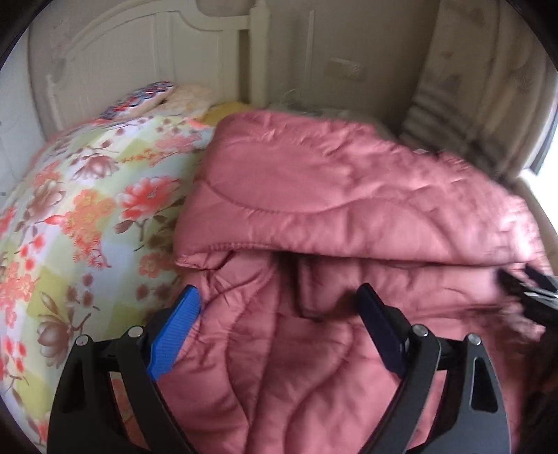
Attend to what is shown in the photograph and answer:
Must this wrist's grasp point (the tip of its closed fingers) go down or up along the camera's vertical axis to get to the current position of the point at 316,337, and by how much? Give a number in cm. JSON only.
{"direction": "down", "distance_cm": 2.8}

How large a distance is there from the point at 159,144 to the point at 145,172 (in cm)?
7.7

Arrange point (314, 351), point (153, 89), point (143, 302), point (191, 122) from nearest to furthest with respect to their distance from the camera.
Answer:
point (314, 351) → point (143, 302) → point (191, 122) → point (153, 89)

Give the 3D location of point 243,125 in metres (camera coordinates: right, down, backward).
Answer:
(-0.031, -0.091, -0.174)

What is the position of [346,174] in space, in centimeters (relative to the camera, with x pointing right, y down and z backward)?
(4.6, -3.6, -13.6)

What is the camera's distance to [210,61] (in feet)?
2.394

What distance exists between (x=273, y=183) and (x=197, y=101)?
0.871 m

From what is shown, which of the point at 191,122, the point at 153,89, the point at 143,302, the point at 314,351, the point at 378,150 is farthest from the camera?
the point at 153,89

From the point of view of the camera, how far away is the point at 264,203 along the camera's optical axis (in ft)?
0.386

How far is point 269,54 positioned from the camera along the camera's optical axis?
0.730 m

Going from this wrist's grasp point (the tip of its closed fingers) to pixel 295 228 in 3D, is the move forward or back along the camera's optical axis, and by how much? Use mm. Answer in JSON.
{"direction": "back", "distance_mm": 22}

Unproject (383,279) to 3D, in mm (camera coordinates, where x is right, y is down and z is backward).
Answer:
(66, 32, -119)

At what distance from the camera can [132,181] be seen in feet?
0.760

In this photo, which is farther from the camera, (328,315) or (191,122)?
(191,122)

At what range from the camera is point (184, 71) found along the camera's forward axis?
0.748 meters

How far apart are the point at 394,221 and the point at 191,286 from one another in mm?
120

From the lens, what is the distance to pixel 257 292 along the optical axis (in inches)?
5.09

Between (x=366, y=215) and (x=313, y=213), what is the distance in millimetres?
31

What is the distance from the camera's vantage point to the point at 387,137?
752 mm

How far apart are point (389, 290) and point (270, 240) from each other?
0.264ft

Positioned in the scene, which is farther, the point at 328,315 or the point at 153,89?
the point at 153,89

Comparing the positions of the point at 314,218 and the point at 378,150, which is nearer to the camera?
the point at 314,218

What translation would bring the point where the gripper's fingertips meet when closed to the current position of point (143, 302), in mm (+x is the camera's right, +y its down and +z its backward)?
(-103, 22, -3)

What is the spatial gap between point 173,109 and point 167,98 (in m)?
0.101

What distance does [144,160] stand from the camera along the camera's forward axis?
0.864 feet

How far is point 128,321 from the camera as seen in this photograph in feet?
0.398

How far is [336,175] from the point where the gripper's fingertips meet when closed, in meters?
0.079
